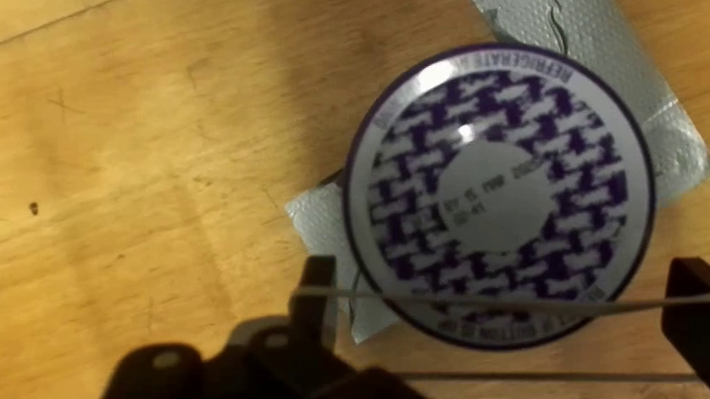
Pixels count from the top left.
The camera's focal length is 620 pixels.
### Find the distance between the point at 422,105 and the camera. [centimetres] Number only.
12.9

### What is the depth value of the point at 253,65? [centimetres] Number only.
27.3

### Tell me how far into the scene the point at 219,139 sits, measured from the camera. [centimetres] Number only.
27.8

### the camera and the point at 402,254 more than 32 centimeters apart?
no

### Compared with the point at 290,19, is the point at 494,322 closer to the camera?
yes

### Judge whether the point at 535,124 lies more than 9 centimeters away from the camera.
yes

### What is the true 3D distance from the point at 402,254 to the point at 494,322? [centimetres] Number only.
2.4

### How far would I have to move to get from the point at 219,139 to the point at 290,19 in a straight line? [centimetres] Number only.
6.1

